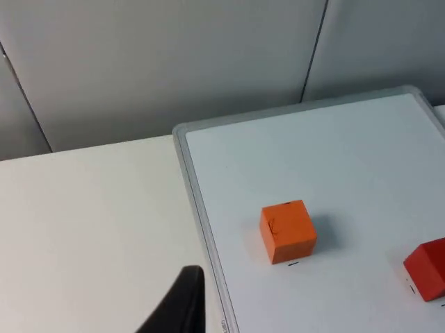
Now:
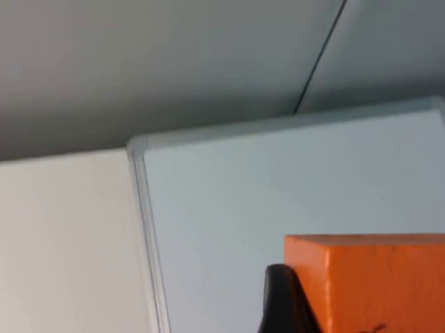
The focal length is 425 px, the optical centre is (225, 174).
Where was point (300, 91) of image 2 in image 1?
[300, 89]
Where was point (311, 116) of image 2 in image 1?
[311, 102]
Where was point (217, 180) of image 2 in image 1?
[244, 149]
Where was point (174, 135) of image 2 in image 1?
[208, 120]
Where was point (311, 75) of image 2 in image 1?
[307, 74]
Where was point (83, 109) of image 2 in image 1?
[136, 111]
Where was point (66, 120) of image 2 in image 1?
[122, 122]
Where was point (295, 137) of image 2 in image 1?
[300, 117]
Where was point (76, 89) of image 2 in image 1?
[132, 92]
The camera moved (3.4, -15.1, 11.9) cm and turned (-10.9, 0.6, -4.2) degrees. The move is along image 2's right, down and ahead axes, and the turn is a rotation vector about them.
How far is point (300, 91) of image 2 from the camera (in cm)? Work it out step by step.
Match in image 1: (300, 89)
Lens distortion: small
Without the rotation = (300, 89) rotated by (10.9, -0.6, 4.2) degrees = (309, 7)
Parallax in y = 7 - 91 = -84 px
Pixels from centre = 7 - 174 = -167 px
Depth = (focal length * move down - pixels from centre * move ahead) / parallax = (425 * (-15.1) - (-167) * 11.9) / (-84) = (-6417.5 - (-1987.3)) / (-84) = -4430.2 / (-84) = 52.7 cm
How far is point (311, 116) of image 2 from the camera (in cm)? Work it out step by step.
Match in image 1: (311, 102)
Lens distortion: small
Without the rotation = (311, 102) rotated by (10.9, -0.6, 4.2) degrees = (319, 22)
Parallax in y = 22 - 116 = -94 px
Pixels from centre = 22 - 174 = -152 px
Depth = (focal length * move down - pixels from centre * move ahead) / parallax = (425 * (-15.1) - (-152) * 11.9) / (-94) = (-6417.5 - (-1808.8)) / (-94) = -4608.7 / (-94) = 49.0 cm
